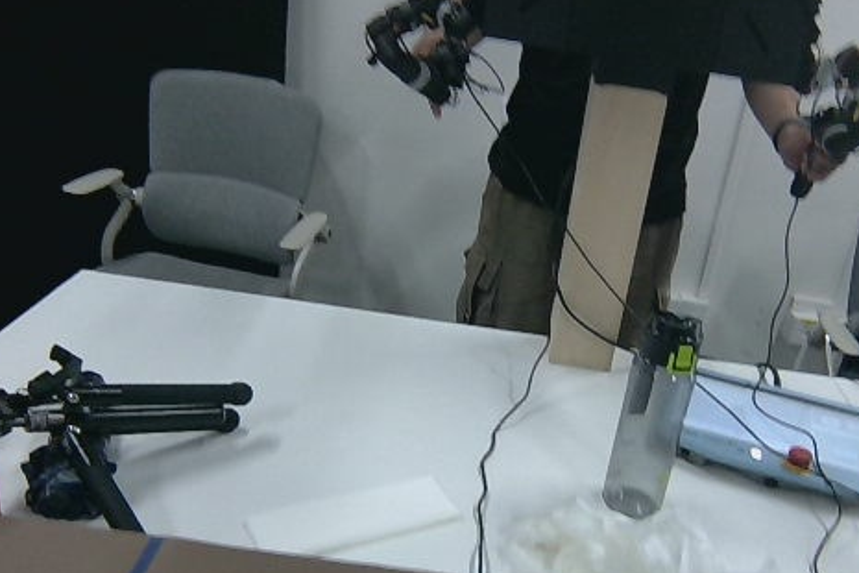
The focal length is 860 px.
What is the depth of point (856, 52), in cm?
109.3
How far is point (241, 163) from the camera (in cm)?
213.8
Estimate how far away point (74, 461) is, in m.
0.812
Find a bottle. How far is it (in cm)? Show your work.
Location: (656, 400)
Opposite edges: (623, 408), (682, 422)
Size in the image = √((682 - 623)² + (422 - 408)²) = 61 px
True size ≈ 6.3 cm
Distance = focal length · true size / size in the image = 860 · 6.3 / 61 = 88.8 cm
